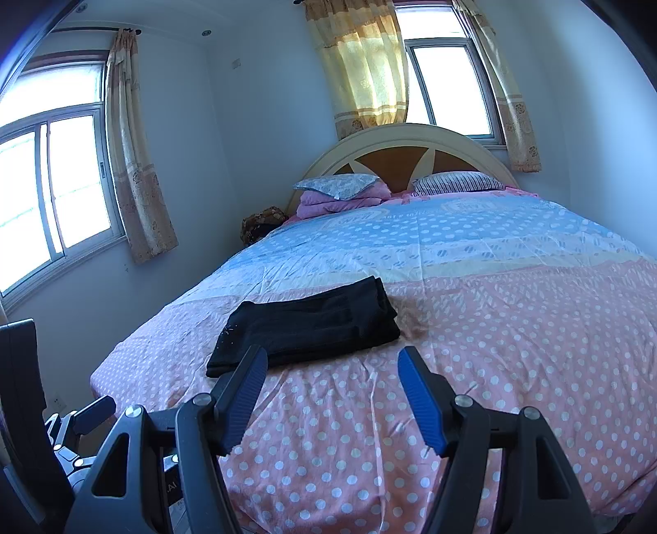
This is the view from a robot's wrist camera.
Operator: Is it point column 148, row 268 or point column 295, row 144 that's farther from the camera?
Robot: Point column 295, row 144
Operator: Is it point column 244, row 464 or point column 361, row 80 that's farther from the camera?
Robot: Point column 361, row 80
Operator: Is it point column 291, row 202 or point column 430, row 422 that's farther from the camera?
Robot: Point column 291, row 202
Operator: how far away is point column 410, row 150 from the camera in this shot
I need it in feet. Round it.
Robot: 5 feet
